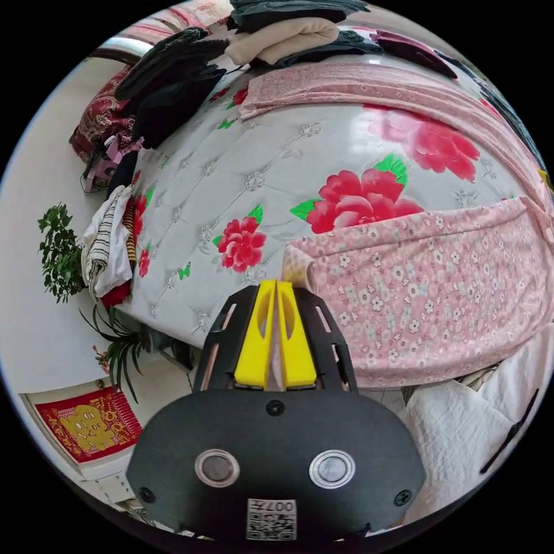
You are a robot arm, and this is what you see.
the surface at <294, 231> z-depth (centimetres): 19.4
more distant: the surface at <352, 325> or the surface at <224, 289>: surface at <224, 289>
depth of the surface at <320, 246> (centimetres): 17.4
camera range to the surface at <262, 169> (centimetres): 21.3
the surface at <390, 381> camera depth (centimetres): 13.6
